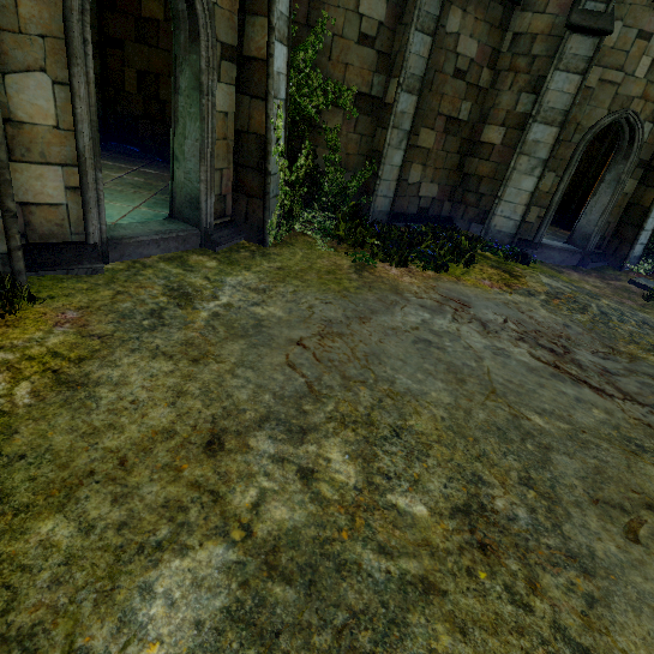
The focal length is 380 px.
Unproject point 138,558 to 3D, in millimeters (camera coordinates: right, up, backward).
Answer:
(-1081, -1319, -2192)

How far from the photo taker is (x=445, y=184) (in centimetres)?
1136

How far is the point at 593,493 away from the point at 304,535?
2640mm

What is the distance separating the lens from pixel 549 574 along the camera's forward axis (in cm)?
265

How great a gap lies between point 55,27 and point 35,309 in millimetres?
3042

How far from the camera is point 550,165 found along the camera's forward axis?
10.8m

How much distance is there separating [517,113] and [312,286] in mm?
8738

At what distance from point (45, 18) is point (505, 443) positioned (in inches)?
253

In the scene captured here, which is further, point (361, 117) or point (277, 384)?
point (361, 117)

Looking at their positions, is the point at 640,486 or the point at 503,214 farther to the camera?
the point at 503,214

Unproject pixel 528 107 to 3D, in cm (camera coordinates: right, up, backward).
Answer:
(539, 592, -1036)

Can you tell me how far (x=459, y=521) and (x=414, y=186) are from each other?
966 centimetres

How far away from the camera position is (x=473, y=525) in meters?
2.87

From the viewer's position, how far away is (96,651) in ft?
5.98

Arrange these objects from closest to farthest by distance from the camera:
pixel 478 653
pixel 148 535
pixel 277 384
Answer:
pixel 478 653
pixel 148 535
pixel 277 384

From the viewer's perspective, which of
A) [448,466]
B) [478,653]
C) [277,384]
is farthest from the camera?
[277,384]

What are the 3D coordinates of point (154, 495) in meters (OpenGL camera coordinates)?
(-1.15, -1.11, -2.53)

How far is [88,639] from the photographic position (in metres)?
1.85

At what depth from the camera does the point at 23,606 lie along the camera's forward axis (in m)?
1.89

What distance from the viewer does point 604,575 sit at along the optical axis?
2.72 meters

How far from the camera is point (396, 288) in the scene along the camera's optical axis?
658 centimetres

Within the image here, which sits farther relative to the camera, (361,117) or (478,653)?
(361,117)

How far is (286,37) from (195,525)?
23.4ft
